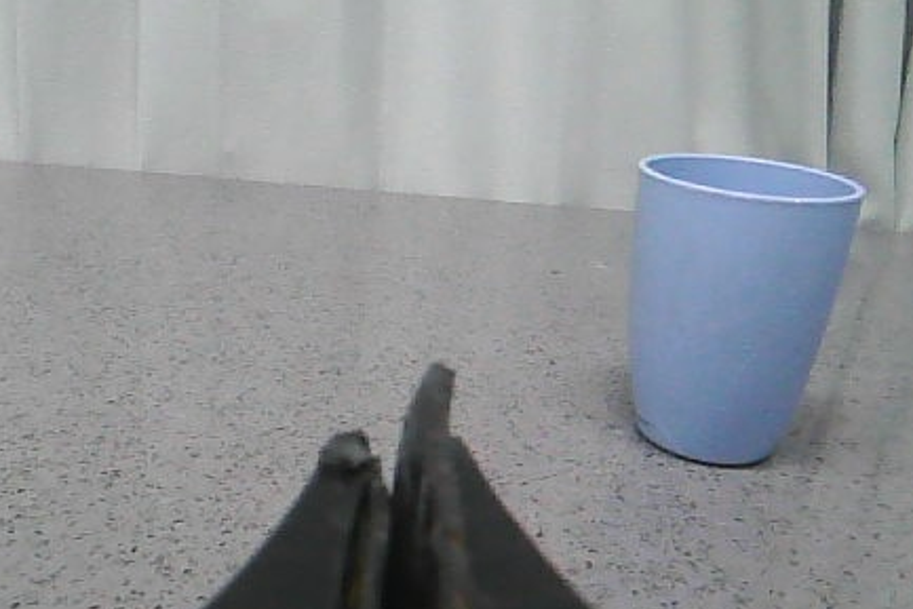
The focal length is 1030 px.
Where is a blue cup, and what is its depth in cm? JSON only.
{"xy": [739, 306], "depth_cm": 35.6}
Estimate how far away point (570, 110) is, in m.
0.776
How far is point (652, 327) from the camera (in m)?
0.381
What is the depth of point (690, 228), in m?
0.356
